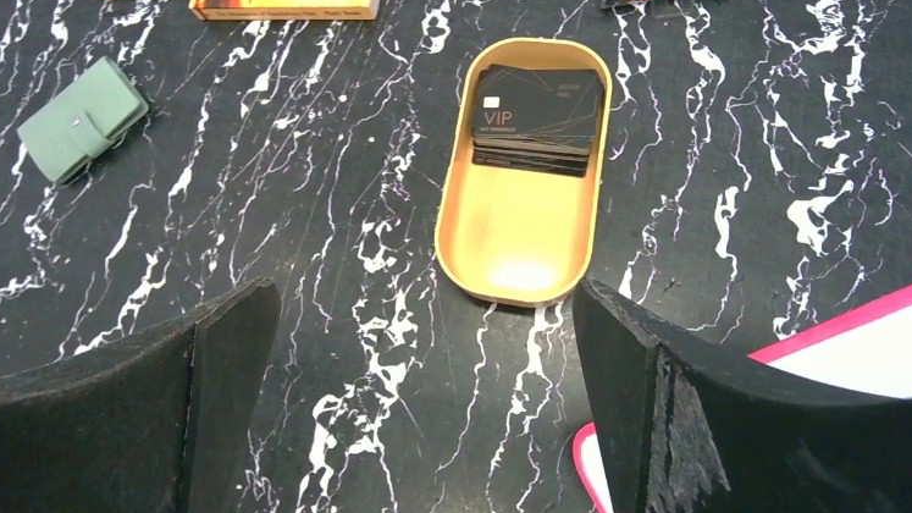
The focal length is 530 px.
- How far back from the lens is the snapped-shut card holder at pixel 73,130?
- 46.3 cm
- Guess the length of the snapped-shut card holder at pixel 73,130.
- 11.1 cm
